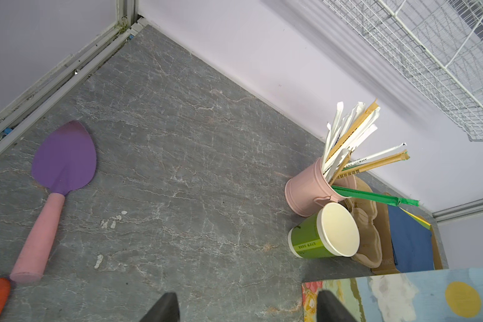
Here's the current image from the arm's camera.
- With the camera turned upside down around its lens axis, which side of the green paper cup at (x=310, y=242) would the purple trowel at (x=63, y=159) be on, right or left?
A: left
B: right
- B
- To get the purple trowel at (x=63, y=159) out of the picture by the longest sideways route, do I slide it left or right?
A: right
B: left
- A
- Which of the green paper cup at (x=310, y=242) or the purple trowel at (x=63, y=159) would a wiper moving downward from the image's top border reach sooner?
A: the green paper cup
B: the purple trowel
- B
